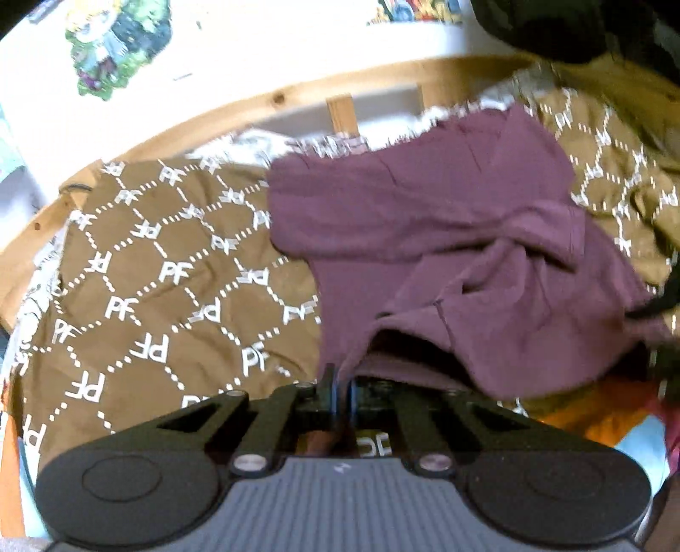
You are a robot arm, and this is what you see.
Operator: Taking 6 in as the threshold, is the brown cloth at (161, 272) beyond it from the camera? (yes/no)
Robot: Yes.
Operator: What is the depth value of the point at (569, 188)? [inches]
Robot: Approximately 12.8 in.
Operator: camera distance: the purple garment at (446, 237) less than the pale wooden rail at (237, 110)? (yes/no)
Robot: Yes.
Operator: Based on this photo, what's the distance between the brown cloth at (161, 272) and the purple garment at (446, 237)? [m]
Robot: Approximately 0.310 m.
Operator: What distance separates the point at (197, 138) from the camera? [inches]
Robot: Approximately 19.1 in.
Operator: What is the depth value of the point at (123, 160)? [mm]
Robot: Approximately 463 mm.
